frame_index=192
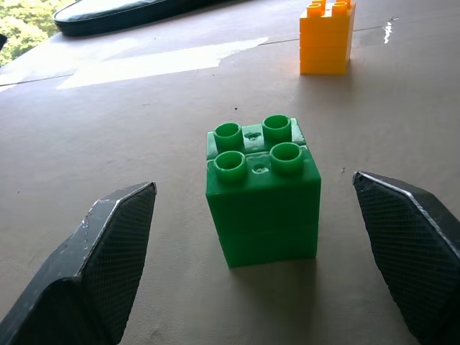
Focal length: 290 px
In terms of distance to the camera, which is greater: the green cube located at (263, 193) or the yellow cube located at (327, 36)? the yellow cube
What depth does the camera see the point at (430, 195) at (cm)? 7.0 centimetres
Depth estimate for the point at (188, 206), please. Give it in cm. 14.0 centimetres
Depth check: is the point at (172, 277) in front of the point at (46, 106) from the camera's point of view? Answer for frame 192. yes
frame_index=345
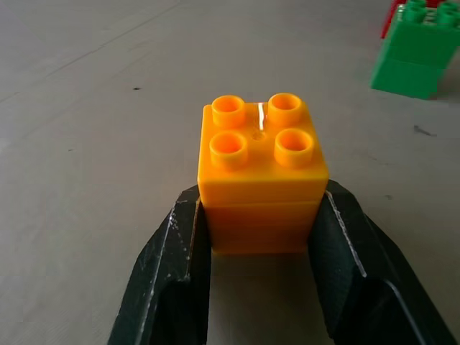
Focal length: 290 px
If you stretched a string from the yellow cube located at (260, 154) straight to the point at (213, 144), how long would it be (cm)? 1.3 centimetres
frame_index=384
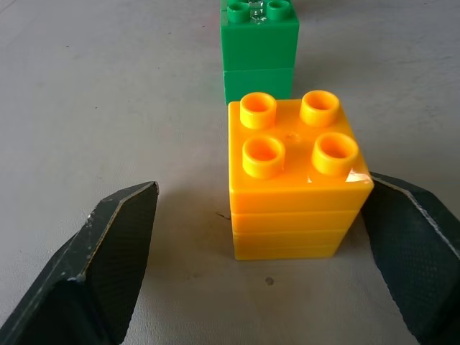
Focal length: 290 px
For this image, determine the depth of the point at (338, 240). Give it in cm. 7.7 centimetres
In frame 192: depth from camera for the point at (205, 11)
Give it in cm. 44.2 centimetres
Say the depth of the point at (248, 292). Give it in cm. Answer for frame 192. 10.3 centimetres
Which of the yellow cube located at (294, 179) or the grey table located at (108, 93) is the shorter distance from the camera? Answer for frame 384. the yellow cube
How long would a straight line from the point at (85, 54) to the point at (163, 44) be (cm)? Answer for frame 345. 5.8 centimetres
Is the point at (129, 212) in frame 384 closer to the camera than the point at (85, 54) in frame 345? yes
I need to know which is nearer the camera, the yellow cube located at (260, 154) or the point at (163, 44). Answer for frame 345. the yellow cube located at (260, 154)
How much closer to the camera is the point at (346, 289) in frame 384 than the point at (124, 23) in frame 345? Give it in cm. 16.6 centimetres
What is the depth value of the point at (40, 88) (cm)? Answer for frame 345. 17.2 centimetres
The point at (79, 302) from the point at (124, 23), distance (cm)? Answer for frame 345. 24.3 centimetres
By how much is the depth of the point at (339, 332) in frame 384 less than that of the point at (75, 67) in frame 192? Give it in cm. 27.6 centimetres
